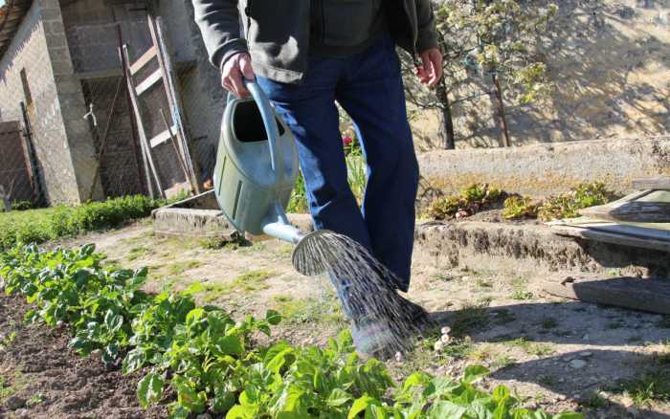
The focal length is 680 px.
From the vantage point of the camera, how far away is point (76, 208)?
8.06m

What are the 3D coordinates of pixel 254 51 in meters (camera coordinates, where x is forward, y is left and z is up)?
(2.25, 0.27, 0.53)

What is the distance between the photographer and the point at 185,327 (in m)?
2.14

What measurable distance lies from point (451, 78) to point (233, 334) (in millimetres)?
4451

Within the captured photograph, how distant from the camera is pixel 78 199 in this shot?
11320mm

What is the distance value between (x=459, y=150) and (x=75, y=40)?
958cm

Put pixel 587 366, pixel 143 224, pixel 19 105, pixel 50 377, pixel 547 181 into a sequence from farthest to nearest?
pixel 19 105 > pixel 143 224 > pixel 547 181 > pixel 50 377 > pixel 587 366

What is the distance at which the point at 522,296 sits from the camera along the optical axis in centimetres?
266

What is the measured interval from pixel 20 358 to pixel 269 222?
50.9 inches

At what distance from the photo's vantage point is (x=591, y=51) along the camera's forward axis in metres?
5.16

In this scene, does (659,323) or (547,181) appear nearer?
(659,323)

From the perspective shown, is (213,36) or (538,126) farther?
(538,126)

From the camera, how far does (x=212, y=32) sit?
221 cm

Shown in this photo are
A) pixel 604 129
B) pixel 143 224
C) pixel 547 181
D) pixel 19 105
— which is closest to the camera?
pixel 547 181

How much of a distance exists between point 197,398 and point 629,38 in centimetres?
428

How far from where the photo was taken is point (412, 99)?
6086 millimetres

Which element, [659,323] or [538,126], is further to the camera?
[538,126]

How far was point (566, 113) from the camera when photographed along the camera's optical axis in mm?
5320

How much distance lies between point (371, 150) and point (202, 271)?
79.7 inches

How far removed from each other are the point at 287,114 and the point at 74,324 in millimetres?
1335

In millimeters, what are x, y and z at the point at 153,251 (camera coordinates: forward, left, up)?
(5129, 1374, -315)

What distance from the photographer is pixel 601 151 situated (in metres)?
3.48

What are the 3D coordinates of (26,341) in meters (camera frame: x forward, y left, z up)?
(2.91, 1.33, -0.57)
